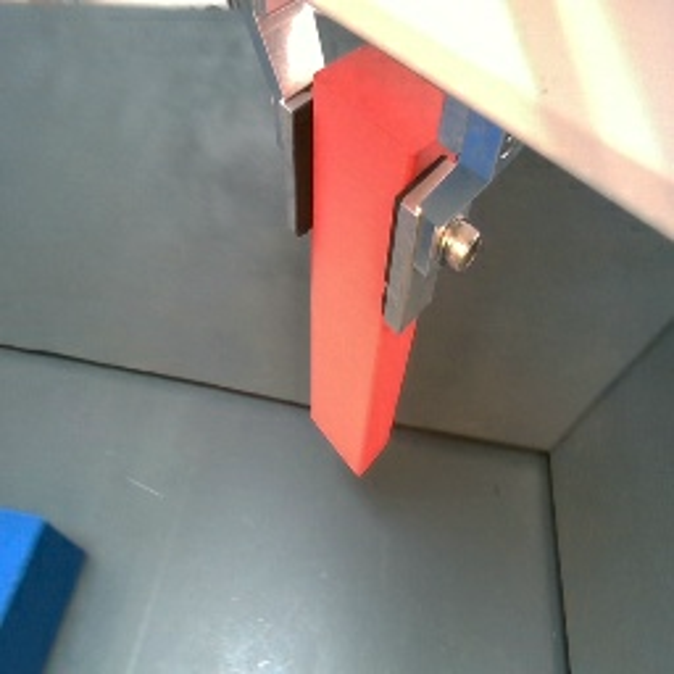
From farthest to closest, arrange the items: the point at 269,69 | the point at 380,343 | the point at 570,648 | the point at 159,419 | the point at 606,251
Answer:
the point at 159,419 > the point at 606,251 > the point at 570,648 > the point at 380,343 > the point at 269,69

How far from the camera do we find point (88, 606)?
260 millimetres

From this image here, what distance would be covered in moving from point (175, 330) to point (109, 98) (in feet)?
0.455

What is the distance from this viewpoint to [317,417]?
0.241m

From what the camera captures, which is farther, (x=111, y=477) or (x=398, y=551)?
(x=111, y=477)

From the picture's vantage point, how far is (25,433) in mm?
320

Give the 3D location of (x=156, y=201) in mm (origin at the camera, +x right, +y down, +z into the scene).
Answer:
(-131, -79, 312)

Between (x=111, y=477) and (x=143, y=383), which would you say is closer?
(x=111, y=477)

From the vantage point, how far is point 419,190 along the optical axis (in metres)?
0.114

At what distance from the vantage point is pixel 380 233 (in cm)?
13.5

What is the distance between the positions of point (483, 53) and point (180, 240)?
28.0 cm

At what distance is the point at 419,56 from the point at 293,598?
0.246m

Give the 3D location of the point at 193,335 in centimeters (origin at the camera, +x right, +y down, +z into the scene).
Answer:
(-10.6, -0.2, 32.2)

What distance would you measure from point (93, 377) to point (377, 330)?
284 mm

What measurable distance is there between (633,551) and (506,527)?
0.226 feet

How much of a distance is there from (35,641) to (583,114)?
0.314 m

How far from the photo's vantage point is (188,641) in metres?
0.249

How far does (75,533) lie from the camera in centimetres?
28.2

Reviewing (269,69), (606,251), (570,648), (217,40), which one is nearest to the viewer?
(269,69)

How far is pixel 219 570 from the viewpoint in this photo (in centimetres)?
26.8

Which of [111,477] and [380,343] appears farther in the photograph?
[111,477]

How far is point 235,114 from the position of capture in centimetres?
29.2

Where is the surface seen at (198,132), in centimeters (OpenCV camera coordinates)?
(-9.5, -11.3, 29.9)
